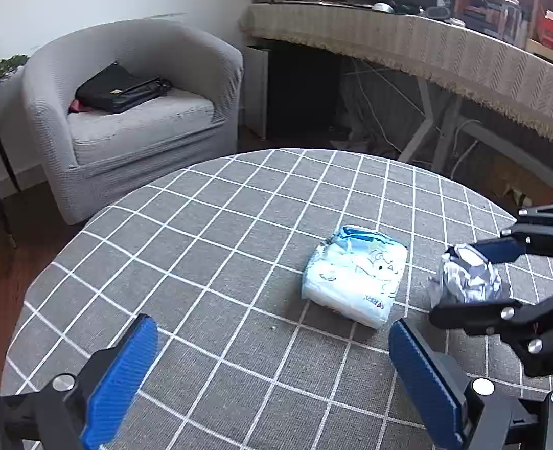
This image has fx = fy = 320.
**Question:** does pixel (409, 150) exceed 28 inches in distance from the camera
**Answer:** yes

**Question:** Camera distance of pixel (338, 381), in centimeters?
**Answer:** Roughly 15.3 centimeters.

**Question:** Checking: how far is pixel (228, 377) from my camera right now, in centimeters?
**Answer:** Roughly 15.2 centimeters.

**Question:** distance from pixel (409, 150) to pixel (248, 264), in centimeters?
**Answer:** ~107.0 centimeters

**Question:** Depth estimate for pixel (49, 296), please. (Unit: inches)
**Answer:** The depth is 6.8 inches.

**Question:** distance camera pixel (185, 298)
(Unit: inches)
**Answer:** I'd say 7.5 inches.

